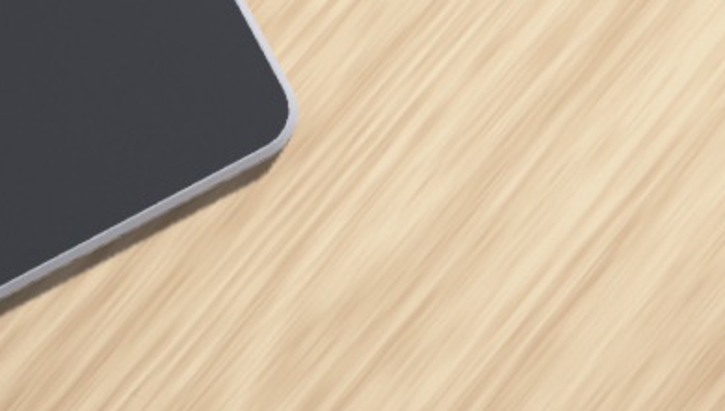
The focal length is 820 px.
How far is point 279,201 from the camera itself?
18.0cm

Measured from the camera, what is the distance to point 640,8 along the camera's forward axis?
0.635 ft

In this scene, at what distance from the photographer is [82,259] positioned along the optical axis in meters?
0.17

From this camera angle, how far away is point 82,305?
0.17m

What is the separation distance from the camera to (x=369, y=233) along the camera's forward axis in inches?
7.18

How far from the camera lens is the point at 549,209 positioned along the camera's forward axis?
0.19 m

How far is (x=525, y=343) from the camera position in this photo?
185 millimetres

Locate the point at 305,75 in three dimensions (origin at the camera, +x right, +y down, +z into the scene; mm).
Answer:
(-13, -29, 183)

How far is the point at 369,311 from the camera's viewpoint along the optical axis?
18.1 cm

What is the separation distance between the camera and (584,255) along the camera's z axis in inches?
7.41
